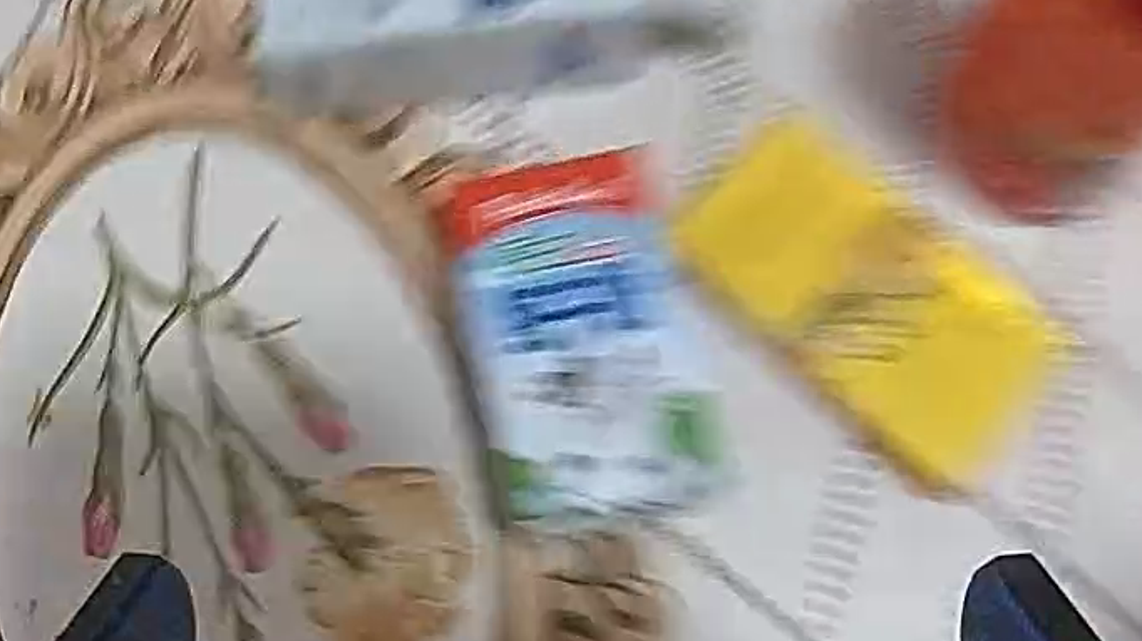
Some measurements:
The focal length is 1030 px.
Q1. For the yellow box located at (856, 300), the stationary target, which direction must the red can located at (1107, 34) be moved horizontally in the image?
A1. left

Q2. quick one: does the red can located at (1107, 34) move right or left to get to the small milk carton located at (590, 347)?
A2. left

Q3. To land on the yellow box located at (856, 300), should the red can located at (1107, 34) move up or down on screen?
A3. down

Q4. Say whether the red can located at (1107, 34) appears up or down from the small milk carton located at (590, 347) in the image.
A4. up

